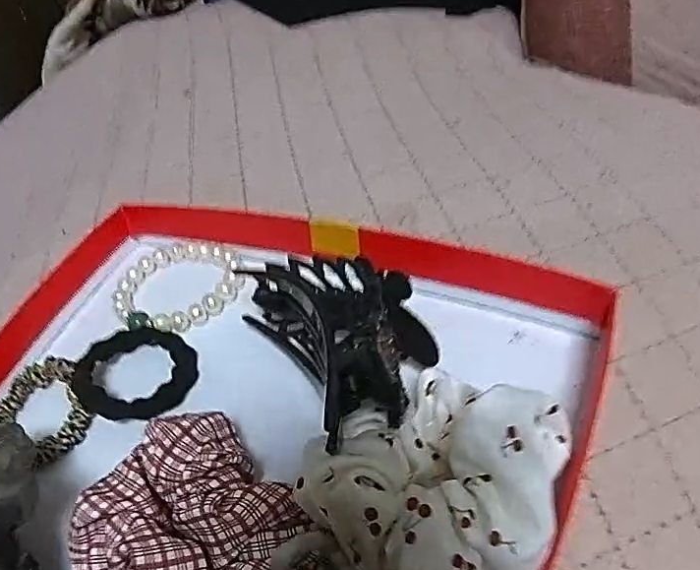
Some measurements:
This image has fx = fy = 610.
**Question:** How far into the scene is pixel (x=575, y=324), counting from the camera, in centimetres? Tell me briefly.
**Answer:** Maybe 23.8 centimetres.

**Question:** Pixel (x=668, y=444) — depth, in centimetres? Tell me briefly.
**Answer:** Pixel (x=668, y=444) sits about 20.1 centimetres away.

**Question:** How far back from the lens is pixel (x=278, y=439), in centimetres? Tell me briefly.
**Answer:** It's about 22.4 centimetres away.

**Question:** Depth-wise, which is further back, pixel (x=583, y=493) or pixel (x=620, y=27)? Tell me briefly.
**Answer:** Pixel (x=620, y=27) is deeper.

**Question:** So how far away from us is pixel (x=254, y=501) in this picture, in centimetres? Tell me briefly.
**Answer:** 17.5 centimetres, roughly.

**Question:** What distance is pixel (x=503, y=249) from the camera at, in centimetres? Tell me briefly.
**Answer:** Its depth is about 29.1 centimetres.

